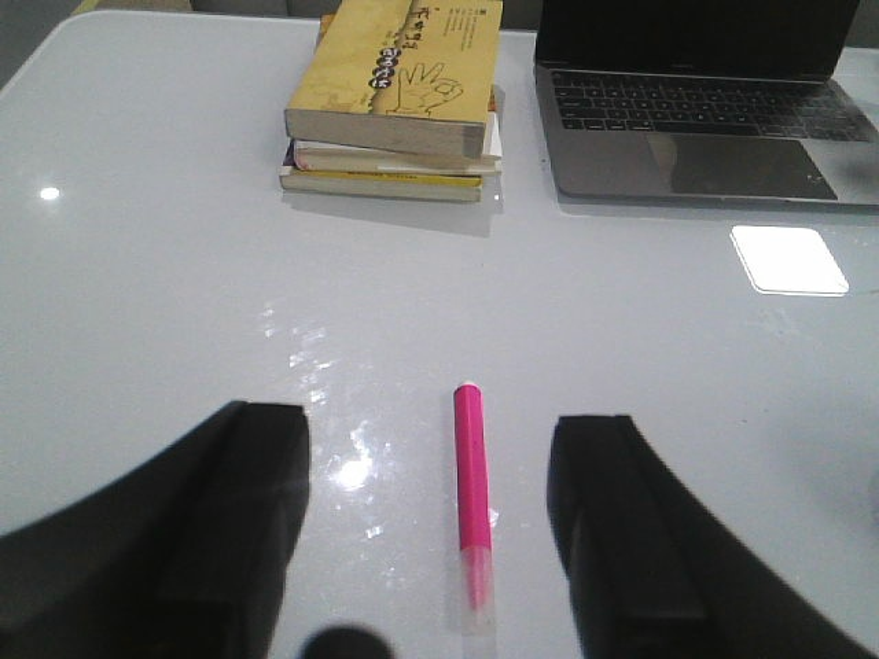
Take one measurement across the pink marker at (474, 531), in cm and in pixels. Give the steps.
True span: about 12.5 cm
Opposite edges: (467, 382), (480, 631)
Span in pixels = sqrt((480 - 467)^2 + (631 - 382)^2) = 249 px
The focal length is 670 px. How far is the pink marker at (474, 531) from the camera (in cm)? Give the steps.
Depth = focal length * true span / span in pixels = 670 * 12.5 / 249 = 33.6 cm
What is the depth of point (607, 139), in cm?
57.9
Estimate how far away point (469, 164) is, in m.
0.51
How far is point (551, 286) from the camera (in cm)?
46.1
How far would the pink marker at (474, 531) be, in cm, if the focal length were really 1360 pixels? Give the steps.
Depth = focal length * true span / span in pixels = 1360 * 12.5 / 249 = 68.3 cm
